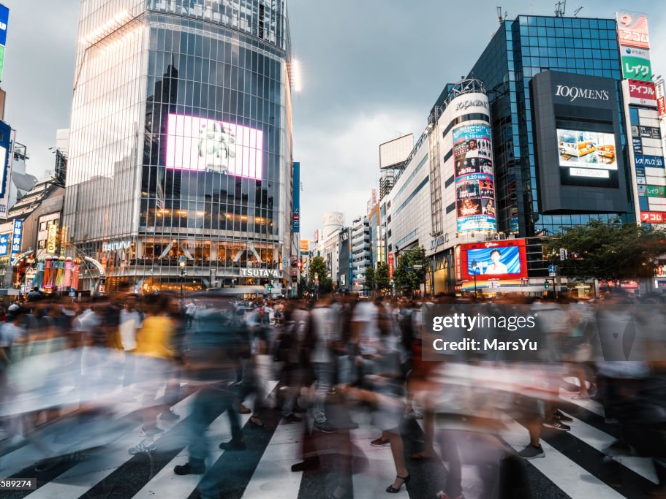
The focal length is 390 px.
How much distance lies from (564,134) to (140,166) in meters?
58.0

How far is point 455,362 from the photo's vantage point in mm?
4870

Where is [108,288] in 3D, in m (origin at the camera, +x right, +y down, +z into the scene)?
(-30.20, 5.33, 54.03)

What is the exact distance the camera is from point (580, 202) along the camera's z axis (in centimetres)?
5225

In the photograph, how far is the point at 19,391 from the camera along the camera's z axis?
5802 mm

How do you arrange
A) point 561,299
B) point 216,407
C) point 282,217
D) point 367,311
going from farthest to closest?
point 282,217
point 561,299
point 367,311
point 216,407

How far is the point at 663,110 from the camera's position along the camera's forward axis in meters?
58.8

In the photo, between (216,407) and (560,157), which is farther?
(560,157)

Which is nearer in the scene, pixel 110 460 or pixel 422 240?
pixel 110 460

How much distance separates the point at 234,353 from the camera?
18.3 feet

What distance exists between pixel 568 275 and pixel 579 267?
129 inches

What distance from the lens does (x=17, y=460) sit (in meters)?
5.42

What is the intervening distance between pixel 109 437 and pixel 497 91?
67.6 m

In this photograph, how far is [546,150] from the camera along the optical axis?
53.0 metres

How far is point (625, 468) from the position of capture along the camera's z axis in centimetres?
487

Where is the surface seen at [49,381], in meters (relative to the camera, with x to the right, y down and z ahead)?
(-4.25, 1.99, 6.05)

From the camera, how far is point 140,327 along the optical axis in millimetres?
6082

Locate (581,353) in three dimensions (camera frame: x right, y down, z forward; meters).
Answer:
(3.75, 1.57, 5.75)

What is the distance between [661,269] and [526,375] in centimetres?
6350

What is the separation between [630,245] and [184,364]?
37.1m

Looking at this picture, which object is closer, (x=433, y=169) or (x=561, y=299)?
(x=561, y=299)

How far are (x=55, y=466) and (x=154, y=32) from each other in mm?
63648

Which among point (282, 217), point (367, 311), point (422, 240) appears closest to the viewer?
point (367, 311)
